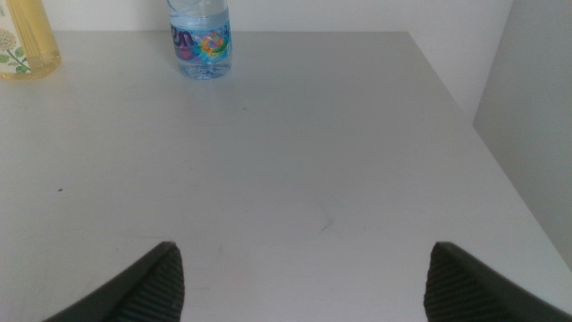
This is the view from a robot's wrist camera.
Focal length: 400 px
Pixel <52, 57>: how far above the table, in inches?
0.7 inches
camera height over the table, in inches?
8.6 inches
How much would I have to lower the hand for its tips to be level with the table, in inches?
4.8 inches
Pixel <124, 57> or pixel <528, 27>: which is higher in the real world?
Pixel <528, 27>
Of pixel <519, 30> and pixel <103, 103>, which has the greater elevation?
Pixel <519, 30>
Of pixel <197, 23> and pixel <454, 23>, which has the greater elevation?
Pixel <197, 23>
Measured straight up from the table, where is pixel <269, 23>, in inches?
0.6 inches
